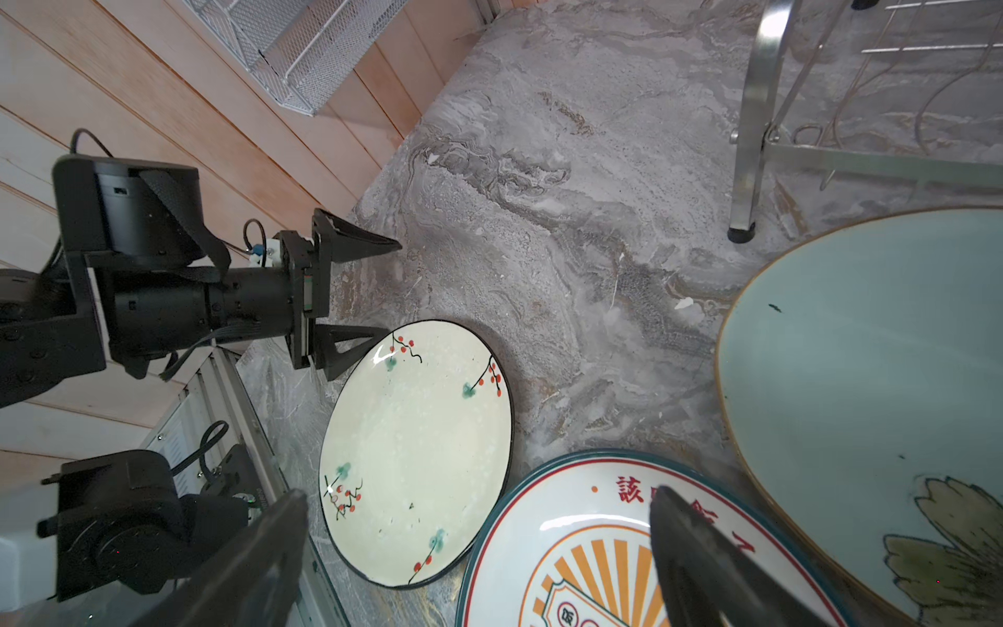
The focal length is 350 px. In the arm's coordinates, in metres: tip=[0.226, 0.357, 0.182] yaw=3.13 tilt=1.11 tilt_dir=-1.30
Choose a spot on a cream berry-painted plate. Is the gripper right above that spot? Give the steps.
Cream berry-painted plate: at (416, 453)
Where the gripper would land: (609, 533)
Gap right in the image ~ -0.156 m
Gap up in the image ~ 0.057 m
Image right, in the arm's axes = (cos(yaw), sin(yaw)) = (cos(3.13), sin(3.13)) = (-1.000, 0.012)
Image up, in the arm's axes = (-sin(yaw), cos(yaw)) = (-0.012, -1.000)
Move = gap right * image right + gap up * image up = -0.156 * (-1.000, 0.012) + 0.057 * (-0.012, -1.000) = (0.155, -0.059) m
Target = tip + move = (0.226, 0.357) + (0.155, -0.059) = (0.381, 0.298) m
Length of the move = sqrt(0.155**2 + (-0.059)**2) = 0.166 m
Lined up (within 0.02 m)? 0.166 >= 0.02, so no
